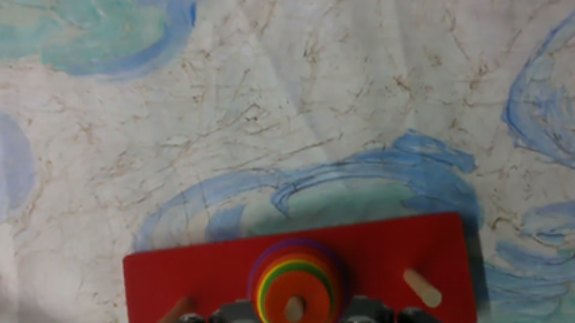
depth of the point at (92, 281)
About 33.2 centimetres.
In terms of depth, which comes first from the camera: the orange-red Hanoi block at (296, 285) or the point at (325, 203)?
That's the orange-red Hanoi block at (296, 285).
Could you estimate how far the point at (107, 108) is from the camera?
Approximately 33.6 centimetres.
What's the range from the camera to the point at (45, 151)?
It's about 33.7 centimetres away.
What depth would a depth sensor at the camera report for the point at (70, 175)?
Approximately 33.6 centimetres.
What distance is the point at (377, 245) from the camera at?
The point at (377, 245) sits about 31.5 centimetres away.
